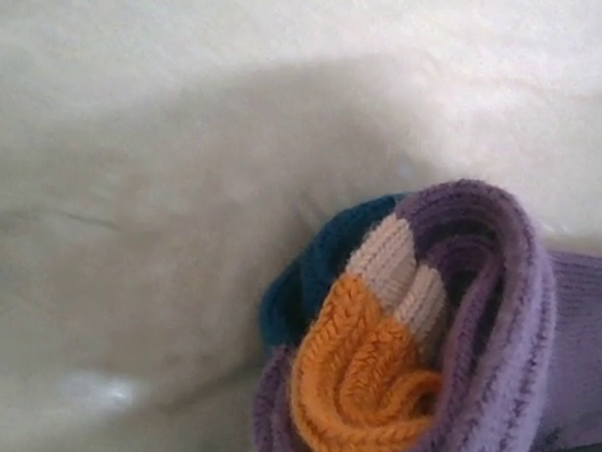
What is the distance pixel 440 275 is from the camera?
0.088 metres

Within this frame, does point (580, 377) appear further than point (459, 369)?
Yes

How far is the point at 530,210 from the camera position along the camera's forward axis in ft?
0.432

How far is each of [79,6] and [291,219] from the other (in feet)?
0.137

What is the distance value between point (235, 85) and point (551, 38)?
0.075 m

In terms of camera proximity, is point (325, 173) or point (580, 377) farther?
point (580, 377)

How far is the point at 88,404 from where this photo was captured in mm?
86

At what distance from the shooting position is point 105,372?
8.6 cm

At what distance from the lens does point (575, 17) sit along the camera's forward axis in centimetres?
12.7

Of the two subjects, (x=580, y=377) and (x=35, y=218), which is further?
(x=580, y=377)

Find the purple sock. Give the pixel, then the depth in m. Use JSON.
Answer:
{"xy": [504, 356], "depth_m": 0.071}

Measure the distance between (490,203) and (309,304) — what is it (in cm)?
3.2

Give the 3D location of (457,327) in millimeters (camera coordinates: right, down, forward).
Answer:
(22, 14, 80)

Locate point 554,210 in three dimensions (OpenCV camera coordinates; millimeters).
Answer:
(61, -4, 137)

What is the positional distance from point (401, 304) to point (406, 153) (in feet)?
0.114

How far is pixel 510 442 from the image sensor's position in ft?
0.222

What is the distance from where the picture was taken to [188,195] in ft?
0.289

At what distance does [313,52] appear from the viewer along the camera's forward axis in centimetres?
9.5
